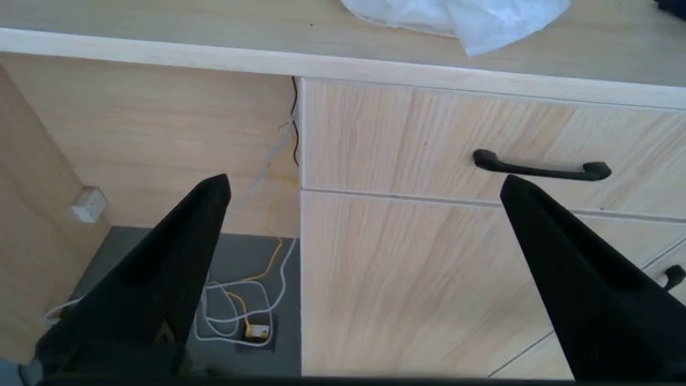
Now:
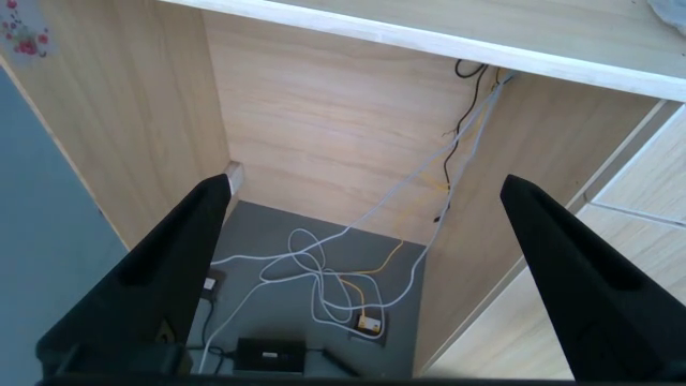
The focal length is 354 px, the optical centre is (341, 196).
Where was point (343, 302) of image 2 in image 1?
[228, 314]
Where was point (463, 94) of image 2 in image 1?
[287, 86]
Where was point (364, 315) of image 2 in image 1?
[250, 323]
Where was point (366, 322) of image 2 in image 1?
[253, 330]
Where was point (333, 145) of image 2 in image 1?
[183, 154]
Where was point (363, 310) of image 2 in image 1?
[247, 318]
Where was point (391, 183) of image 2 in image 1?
[256, 185]
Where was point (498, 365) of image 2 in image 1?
[356, 354]
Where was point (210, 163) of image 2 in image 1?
[48, 196]
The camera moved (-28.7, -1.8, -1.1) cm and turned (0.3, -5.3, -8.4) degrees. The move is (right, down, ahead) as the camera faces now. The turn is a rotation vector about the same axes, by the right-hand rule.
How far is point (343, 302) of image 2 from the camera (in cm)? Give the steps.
In image 1: (228, 314)
Lens distortion: small
Corrected for the turn = (228, 314) rotated by (-0.3, 5.3, 8.4) degrees = (247, 298)
Disparity in x = 247 - 343 = -96 px
Pixels from centre = 247 - 341 = -94 px
Depth = (focal length * move right - pixels from centre * move ahead) / disparity = (354 * (-28.7) - (-94) * (-1.1)) / (-96) = (-10159.8 - 103.4) / (-96) = -10263.2 / (-96) = 106.9 cm
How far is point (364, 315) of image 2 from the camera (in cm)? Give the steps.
In image 1: (250, 323)
Lens distortion: small
Corrected for the turn = (250, 323) rotated by (-0.3, 5.3, 8.4) degrees = (267, 310)
Disparity in x = 267 - 364 = -97 px
Pixels from centre = 267 - 341 = -74 px
Depth = (focal length * move right - pixels from centre * move ahead) / disparity = (354 * (-28.7) - (-74) * (-1.1)) / (-97) = (-10159.8 - 81.4) / (-97) = -10241.2 / (-97) = 105.6 cm
